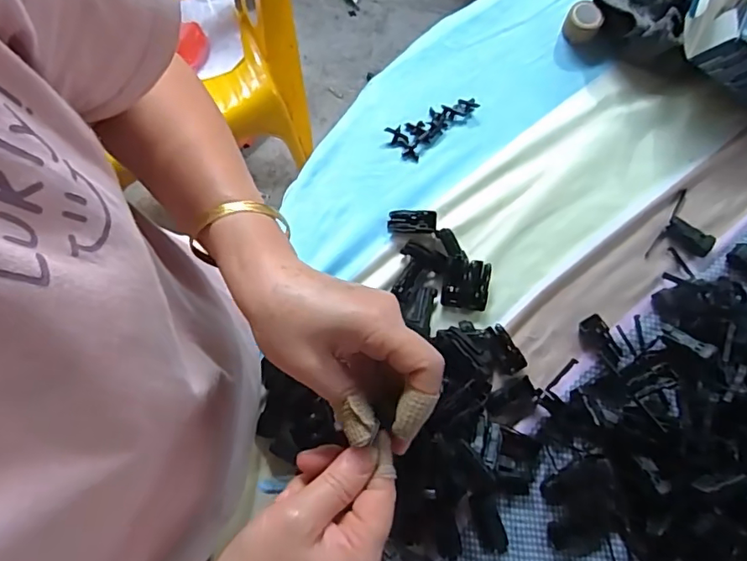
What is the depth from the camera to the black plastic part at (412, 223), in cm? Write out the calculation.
Opposite edges: (387, 221), (436, 221)
Actual size parallel to the image plane ≈ 4.8 cm
Size in pixels = 436 − 387 = 49 px
Focal length ≈ 530 px
Distance from the camera = focal length × actual size ÷ size in pixels = 530 × 4.8 ÷ 49 = 51.9 cm
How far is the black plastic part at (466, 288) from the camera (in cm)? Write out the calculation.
Opposite edges: (473, 260), (466, 310)
Actual size parallel to the image plane ≈ 4.8 cm
Size in pixels = √((473 − 466)² + (310 − 260)²) = 50 px
Distance from the camera = focal length × actual size ÷ size in pixels = 530 × 4.8 ÷ 50 = 50.9 cm
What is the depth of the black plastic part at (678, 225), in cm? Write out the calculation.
Opposite edges: (685, 188), (646, 258)
Actual size parallel to the image plane ≈ 7.9 cm
Size in pixels = √((685 − 646)² + (258 − 188)²) = 80 px
Distance from the camera = focal length × actual size ÷ size in pixels = 530 × 7.9 ÷ 80 = 52.3 cm
